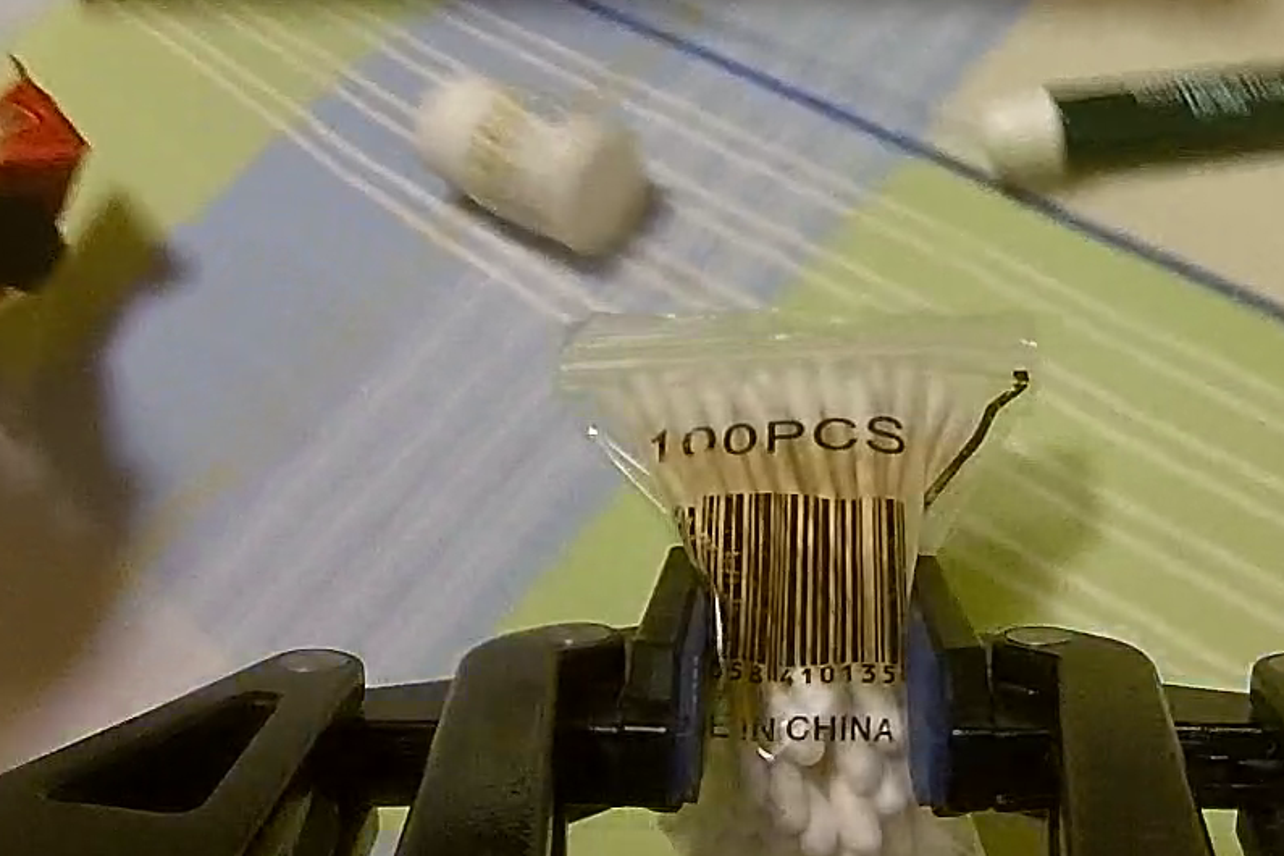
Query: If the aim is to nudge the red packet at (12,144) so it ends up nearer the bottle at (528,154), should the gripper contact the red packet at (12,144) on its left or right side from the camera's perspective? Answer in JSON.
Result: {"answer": "left"}
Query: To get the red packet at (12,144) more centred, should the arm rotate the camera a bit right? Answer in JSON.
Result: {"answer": "no"}
